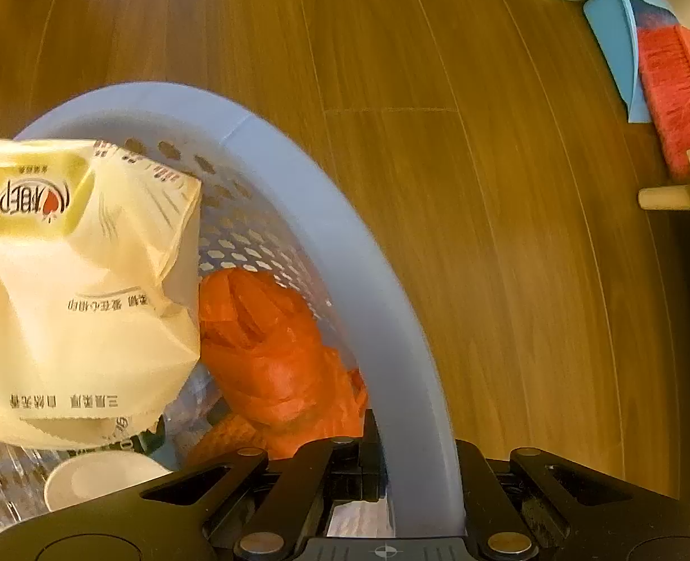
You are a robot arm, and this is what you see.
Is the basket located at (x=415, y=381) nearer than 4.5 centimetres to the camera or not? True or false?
False.
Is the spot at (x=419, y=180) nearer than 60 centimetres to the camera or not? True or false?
True.
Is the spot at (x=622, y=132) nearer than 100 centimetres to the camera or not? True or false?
True.
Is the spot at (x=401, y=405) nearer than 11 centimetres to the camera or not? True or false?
True.
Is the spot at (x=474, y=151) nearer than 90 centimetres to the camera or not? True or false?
True.
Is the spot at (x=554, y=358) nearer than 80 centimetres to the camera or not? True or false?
True.
